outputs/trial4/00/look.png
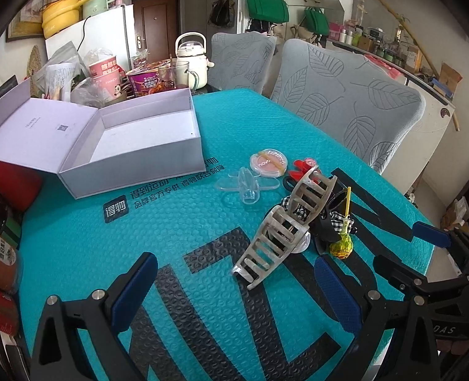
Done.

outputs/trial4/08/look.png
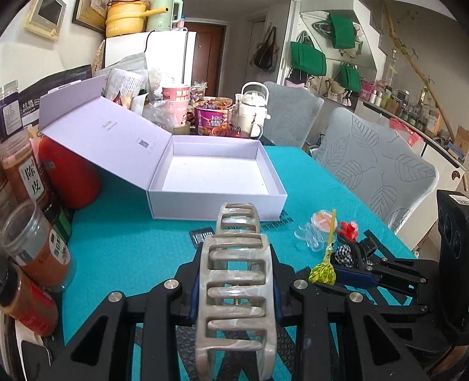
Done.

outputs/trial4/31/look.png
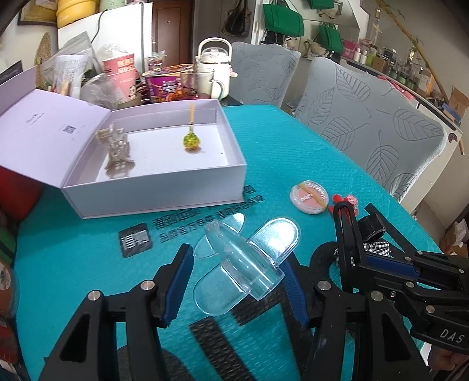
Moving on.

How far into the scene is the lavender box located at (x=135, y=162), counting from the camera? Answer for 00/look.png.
About 0.223 m.

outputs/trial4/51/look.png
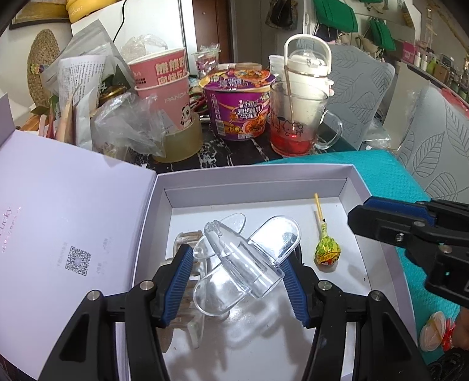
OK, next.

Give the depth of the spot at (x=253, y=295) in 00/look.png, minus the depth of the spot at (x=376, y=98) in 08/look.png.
-1.034 m.

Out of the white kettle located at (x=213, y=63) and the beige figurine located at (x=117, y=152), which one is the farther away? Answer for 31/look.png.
The white kettle.

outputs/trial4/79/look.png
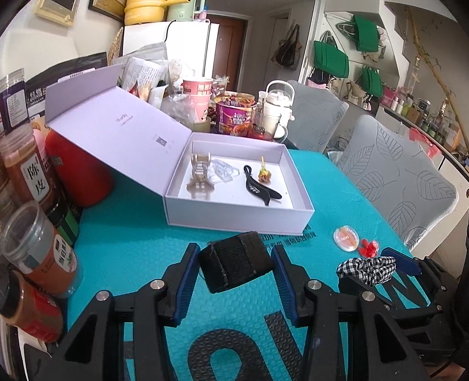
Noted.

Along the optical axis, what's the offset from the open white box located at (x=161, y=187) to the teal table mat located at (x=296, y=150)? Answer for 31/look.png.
About 0.145 m.

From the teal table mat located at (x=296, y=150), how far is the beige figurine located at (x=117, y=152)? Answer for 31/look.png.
About 0.308 m.

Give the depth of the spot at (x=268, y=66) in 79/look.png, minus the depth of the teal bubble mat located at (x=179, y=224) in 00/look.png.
2.363 m.

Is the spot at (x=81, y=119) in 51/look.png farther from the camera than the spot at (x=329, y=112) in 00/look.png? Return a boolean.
False

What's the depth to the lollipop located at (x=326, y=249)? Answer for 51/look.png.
About 0.156 m.

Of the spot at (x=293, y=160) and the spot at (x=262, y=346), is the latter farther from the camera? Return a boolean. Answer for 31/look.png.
False

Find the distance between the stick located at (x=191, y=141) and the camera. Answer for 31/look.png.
About 0.288 m.

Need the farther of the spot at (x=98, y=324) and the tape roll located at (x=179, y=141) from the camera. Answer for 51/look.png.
The tape roll located at (x=179, y=141).

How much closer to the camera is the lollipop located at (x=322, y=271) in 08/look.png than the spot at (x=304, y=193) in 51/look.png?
0.071 m.

